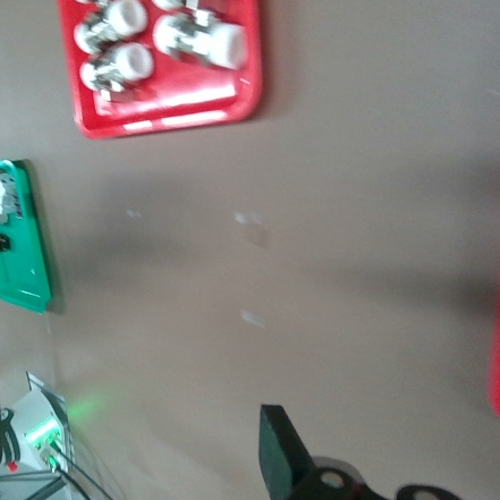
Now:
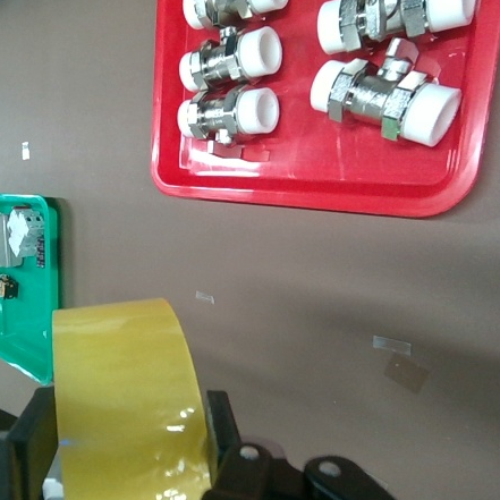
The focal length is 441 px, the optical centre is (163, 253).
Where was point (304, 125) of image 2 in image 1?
[168, 67]
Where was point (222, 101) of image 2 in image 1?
[109, 59]
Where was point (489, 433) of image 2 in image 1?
[306, 263]
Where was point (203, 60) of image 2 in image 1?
[89, 29]
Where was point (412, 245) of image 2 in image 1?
[245, 142]
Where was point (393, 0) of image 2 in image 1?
out of view
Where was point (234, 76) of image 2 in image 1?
[112, 38]
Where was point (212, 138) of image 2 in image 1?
[109, 89]
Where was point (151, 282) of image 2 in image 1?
[98, 212]
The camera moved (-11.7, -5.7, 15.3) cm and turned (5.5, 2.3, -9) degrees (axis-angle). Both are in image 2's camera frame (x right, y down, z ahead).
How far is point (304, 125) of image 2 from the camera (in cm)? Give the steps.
Same point in image 1: (168, 67)
Lens distortion: small
With the camera's turn undone = (168, 67) rotated by (-5.5, -2.3, 9) degrees = (175, 117)
Disparity in x = 175 − 304 = -129 px
Pixels from centre = 175 − 163 = 12 px
Depth = (focal length × move right − pixels from centre × move ahead) ÷ disparity = (441 × (-11.7) − 12 × 15.3) ÷ (-129) = (-5159.7 − 183.6) ÷ (-129) = -5343.3 ÷ (-129) = 41.4 cm
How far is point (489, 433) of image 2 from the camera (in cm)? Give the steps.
Same point in image 1: (306, 263)
Lens distortion: small
With the camera's turn undone = (306, 263) rotated by (-5.5, -2.3, 9) degrees = (281, 326)
Disparity in x = 281 − 489 = -208 px
Pixels from centre = 281 − 163 = 118 px
Depth = (focal length × move right − pixels from centre × move ahead) ÷ disparity = (441 × (-11.7) − 118 × 15.3) ÷ (-208) = (-5159.7 − 1805.4) ÷ (-208) = -6965.1 ÷ (-208) = 33.5 cm
